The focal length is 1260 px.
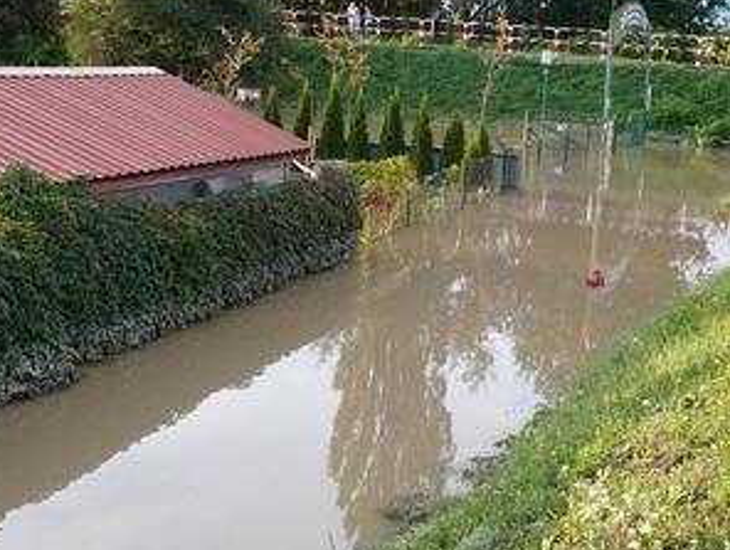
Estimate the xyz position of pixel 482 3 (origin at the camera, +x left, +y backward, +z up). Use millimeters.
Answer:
(-5703, -61197, 13149)

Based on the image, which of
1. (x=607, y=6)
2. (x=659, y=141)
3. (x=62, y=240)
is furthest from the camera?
(x=607, y=6)

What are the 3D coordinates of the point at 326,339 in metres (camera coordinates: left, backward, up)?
(0.48, -16.47, -0.83)

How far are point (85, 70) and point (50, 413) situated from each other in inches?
411

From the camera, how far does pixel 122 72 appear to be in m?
22.5

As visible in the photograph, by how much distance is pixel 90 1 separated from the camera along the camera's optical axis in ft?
118

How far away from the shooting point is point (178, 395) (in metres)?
13.8

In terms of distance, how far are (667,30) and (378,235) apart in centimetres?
3558

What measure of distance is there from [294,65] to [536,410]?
3018 cm

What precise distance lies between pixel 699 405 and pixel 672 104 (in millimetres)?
37918

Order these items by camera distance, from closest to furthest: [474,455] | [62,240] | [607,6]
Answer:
[474,455] → [62,240] → [607,6]

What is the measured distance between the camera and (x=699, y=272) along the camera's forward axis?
21.2 metres

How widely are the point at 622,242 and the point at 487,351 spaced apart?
30.0 ft

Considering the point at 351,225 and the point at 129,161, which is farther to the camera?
the point at 351,225

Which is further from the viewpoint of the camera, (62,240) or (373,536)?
(62,240)

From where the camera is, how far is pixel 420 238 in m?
24.0

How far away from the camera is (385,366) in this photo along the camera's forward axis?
15158 mm

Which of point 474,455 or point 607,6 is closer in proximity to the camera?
point 474,455

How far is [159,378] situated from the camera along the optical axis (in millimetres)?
14296

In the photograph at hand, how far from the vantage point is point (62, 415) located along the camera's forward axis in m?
12.8

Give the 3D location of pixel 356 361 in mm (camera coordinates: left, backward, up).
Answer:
(95, -15401, -1050)

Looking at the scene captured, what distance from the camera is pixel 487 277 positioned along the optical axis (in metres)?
20.5

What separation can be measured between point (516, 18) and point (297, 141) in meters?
38.8
